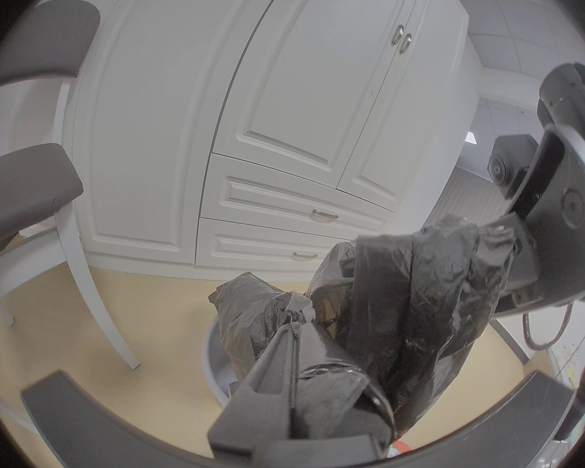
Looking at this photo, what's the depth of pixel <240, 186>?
460 millimetres
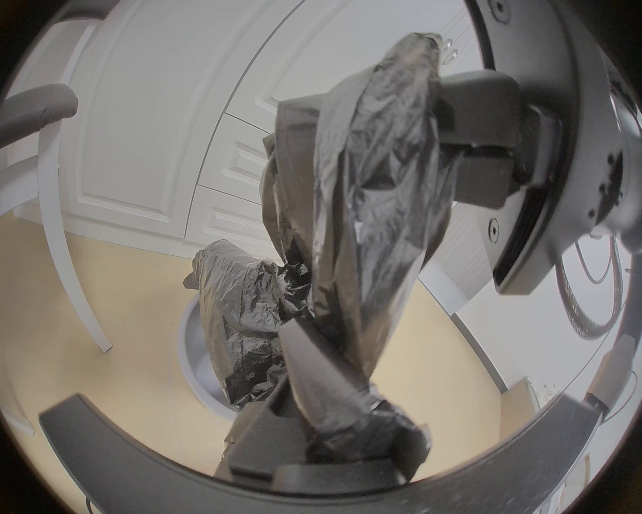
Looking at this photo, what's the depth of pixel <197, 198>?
387 millimetres
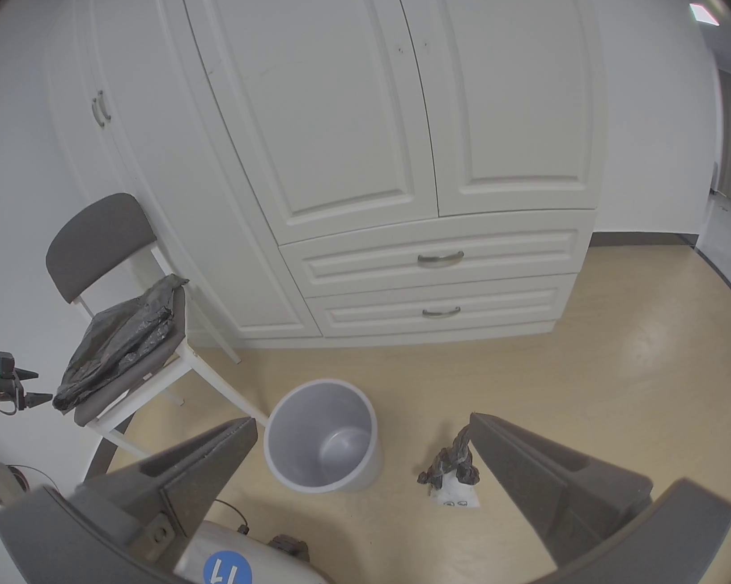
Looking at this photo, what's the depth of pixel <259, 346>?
899 millimetres
